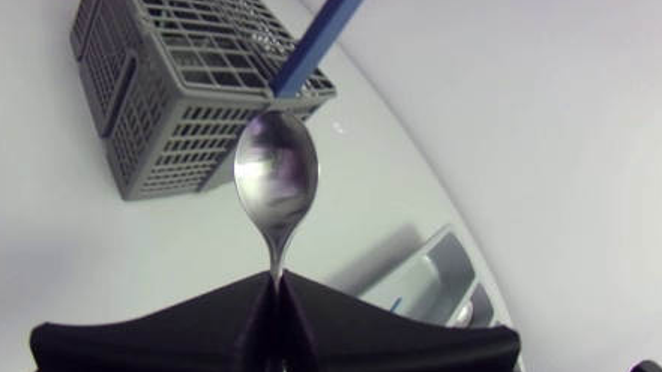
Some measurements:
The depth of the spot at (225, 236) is 27 centimeters.
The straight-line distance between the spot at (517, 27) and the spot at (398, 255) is 52 centimeters.
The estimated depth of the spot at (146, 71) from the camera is 17 centimeters.
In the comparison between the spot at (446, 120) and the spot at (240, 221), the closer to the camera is the spot at (240, 221).
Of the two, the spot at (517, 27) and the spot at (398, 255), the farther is the spot at (517, 27).
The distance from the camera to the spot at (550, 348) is 61 centimeters.
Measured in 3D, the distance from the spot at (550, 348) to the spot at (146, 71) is 89 centimeters.
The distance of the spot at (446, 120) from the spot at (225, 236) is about 57 centimeters.
